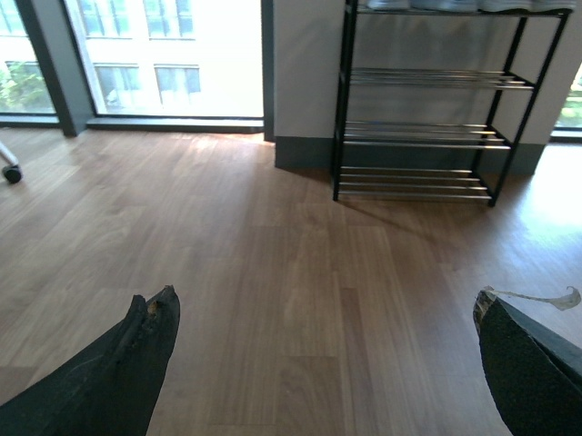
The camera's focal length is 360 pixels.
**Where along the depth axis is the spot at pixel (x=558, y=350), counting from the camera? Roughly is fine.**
73 millimeters.

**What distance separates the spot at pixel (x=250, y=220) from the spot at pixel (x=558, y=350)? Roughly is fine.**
948 millimeters.

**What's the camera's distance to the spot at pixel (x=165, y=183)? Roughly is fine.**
1172 millimeters.

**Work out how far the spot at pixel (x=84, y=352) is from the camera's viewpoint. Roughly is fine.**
71 millimeters.

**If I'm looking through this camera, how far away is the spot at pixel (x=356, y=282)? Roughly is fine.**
808 millimeters.

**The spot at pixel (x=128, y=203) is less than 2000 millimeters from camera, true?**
Yes.

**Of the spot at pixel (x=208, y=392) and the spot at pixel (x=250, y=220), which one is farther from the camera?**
The spot at pixel (x=250, y=220).

